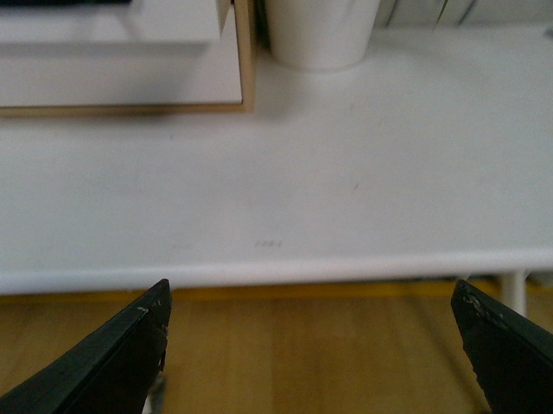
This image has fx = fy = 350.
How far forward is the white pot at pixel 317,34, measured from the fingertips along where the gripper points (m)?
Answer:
0.414m
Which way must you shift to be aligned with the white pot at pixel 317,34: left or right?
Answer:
Right
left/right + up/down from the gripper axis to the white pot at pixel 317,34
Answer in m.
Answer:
Right 0.042m; up 0.046m
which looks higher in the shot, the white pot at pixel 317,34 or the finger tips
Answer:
The white pot at pixel 317,34
